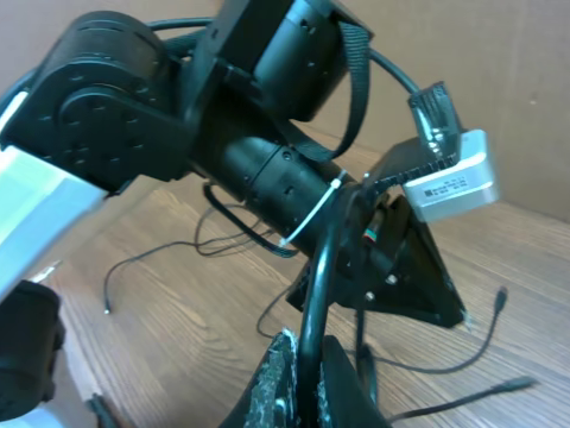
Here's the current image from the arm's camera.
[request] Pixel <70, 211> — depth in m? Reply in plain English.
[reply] I'd estimate 0.217 m.
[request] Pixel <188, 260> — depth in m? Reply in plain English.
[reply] I'd estimate 0.861 m.
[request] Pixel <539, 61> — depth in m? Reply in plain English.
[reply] I'd estimate 0.510 m.
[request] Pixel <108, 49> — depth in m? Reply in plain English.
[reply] I'd estimate 0.185 m.
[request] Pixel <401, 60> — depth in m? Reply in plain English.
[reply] I'd estimate 0.686 m.
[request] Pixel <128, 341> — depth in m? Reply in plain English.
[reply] I'd estimate 0.766 m.
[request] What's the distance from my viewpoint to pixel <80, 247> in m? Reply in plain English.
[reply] I'd say 1.003 m.
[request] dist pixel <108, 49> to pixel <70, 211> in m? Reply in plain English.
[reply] My estimate is 0.088 m.
